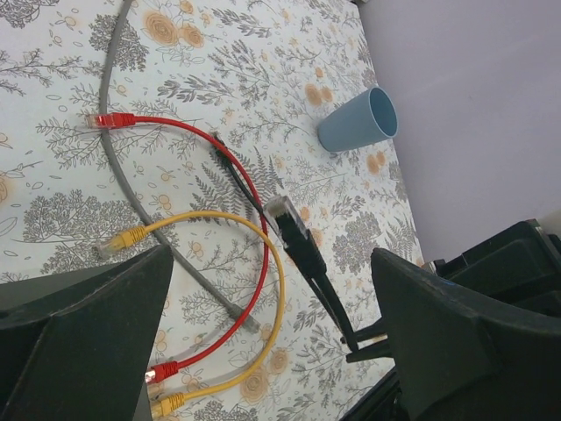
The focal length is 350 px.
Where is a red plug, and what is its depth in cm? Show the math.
Pixel: (114, 120)
Endpoints: (87, 123), (134, 118)
Size in the image = sqrt((134 - 87)^2 + (123 - 118)^2) = 47 px
True size: about 4.2 cm
Depth = focal length * true size / size in the image = 350 * 4.2 / 47 = 31.3 cm
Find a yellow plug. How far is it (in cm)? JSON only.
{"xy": [129, 237], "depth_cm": 30.3}
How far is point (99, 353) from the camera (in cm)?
8.7
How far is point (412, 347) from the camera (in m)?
0.104
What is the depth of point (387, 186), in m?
0.679
